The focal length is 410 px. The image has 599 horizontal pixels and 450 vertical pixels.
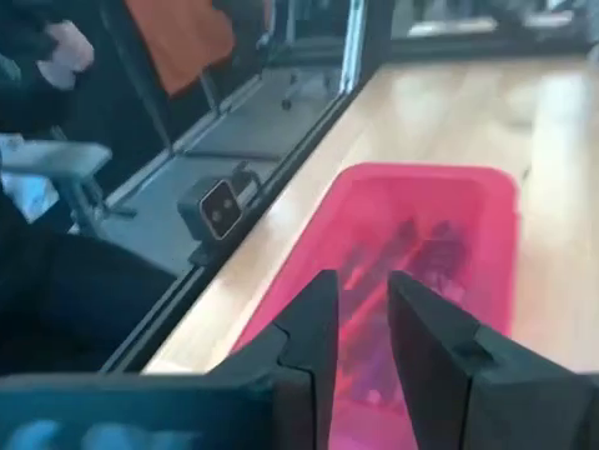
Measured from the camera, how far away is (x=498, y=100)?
0.47m

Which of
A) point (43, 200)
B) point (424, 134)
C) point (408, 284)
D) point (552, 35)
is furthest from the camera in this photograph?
point (43, 200)

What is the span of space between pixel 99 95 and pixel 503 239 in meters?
2.24

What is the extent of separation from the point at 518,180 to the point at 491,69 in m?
0.27

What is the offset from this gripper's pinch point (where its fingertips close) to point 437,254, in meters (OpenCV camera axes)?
(0.079, 0.002, 0.174)

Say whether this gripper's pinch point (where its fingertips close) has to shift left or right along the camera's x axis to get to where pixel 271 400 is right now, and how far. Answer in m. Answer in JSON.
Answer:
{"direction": "left", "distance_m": 0.021}

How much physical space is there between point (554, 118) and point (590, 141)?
0.06m

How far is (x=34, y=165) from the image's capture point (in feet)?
2.98

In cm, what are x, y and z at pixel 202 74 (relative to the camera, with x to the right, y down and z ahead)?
(-61.8, -97.0, 267.3)

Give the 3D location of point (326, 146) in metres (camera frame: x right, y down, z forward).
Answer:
(0.033, -0.092, 0.481)

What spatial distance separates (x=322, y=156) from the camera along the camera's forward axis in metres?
0.47

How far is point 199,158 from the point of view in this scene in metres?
2.32

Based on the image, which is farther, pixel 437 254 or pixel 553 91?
pixel 553 91

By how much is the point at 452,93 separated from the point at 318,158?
20.4 cm

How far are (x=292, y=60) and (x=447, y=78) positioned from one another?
0.856 feet

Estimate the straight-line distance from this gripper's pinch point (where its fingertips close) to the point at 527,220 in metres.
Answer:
0.26

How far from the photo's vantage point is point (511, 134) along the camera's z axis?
16.06 inches

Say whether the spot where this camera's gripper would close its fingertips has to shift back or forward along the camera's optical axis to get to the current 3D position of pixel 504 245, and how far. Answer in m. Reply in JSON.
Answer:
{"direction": "forward", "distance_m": 0.127}

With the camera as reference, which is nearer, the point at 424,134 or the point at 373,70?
the point at 424,134

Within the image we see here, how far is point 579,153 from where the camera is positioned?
1.168 feet

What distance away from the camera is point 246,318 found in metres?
0.31

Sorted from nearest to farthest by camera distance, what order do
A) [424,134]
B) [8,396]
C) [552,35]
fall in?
[8,396] < [424,134] < [552,35]

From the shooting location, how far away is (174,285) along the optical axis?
353 mm

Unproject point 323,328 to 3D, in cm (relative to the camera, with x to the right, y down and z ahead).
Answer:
(0.4, 1.8, 7.2)

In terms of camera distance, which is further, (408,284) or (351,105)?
(351,105)

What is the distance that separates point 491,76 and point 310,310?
553 millimetres

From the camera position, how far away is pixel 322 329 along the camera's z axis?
7.1cm
